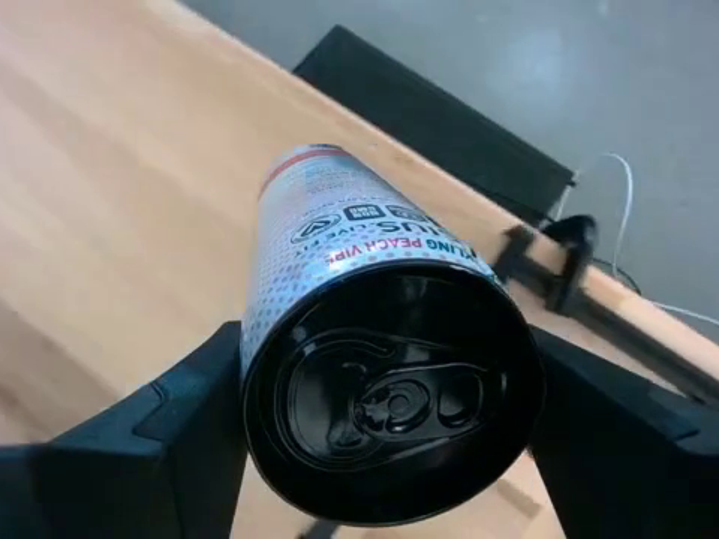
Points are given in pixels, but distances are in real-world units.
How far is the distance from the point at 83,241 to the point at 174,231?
0.057m

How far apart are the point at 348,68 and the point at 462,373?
0.970 meters

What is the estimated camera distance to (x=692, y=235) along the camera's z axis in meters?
1.185

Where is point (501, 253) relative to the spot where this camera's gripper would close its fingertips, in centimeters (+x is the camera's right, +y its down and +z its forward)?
(6.6, -2.6, 15.2)

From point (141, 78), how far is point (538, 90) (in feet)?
3.808

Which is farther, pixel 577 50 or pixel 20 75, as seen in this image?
pixel 577 50

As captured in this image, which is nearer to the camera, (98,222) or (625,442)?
(625,442)

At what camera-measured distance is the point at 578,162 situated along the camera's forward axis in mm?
1216

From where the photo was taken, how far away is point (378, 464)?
0.090 metres

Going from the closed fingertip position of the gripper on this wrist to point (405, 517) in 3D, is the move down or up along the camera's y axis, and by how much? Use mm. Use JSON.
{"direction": "down", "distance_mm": 28}

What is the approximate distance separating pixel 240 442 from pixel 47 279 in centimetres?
26.1

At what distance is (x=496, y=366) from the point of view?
0.089 m

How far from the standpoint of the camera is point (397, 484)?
9.1cm

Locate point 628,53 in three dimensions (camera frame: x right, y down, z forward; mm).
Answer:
(672, -542, 1221)

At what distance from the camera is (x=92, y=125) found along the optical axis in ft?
0.948

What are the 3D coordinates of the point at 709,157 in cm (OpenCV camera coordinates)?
(85.2, -27.2, 119.3)

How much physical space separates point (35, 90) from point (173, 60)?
0.090 metres

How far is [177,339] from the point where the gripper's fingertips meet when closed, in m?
0.204

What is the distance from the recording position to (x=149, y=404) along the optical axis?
6.9 cm

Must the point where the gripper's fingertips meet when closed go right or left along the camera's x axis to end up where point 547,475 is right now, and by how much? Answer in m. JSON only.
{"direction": "right", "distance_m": 0.026}

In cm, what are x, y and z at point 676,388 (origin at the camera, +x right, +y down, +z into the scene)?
(25.1, 9.4, 38.9)

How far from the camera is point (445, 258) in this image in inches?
3.27

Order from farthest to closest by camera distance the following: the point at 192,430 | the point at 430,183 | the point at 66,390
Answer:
the point at 66,390 → the point at 430,183 → the point at 192,430

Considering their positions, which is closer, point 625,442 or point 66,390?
point 625,442

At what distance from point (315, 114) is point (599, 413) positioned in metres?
0.242

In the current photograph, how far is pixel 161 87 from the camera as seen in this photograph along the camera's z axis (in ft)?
0.940

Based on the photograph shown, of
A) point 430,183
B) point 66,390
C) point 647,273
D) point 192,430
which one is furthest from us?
point 647,273
